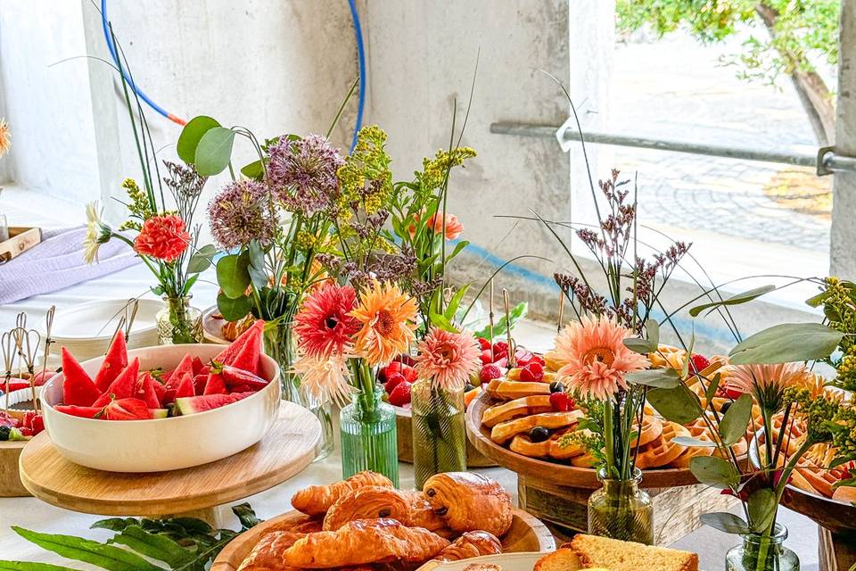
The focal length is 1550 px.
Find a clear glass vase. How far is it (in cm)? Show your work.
Pixel: (292, 383)
Edge pixels: (271, 327), (330, 452)
Span in pixels = √((330 − 271)² + (452 − 327)²) = 138 px
Real span ≈ 18.6 cm
Distance from the camera = focal length × real span ÷ span in pixels = 1550 × 18.6 ÷ 138 = 208.9 cm
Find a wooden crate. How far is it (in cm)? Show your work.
Pixel: (574, 508)
Edge pixels: (519, 504), (735, 504)
Span in pixels = 735 − 519 = 216 px
Real span ≈ 25.8 cm
Distance from the camera = focal length × real span ÷ span in pixels = 1550 × 25.8 ÷ 216 = 185.1 cm
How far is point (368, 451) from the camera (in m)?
1.850
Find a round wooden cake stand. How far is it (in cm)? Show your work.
Pixel: (174, 484)
Edge pixels: (32, 492), (313, 458)
Span in pixels = √((313 − 32)² + (492 − 458)²) = 283 px
Real span ≈ 32.7 cm
Distance from the camera = focal length × real span ÷ span in pixels = 1550 × 32.7 ÷ 283 = 179.1 cm
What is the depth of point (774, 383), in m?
1.495
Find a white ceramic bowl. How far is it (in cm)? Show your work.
Pixel: (161, 432)
Edge pixels: (49, 434), (277, 409)
Span in pixels = √((277 − 49)² + (434 − 409)²) = 229 px
Real span ≈ 26.6 cm
Distance from the camera = focal length × real span ÷ span in pixels = 1550 × 26.6 ÷ 229 = 180.0 cm
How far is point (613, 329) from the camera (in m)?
1.533
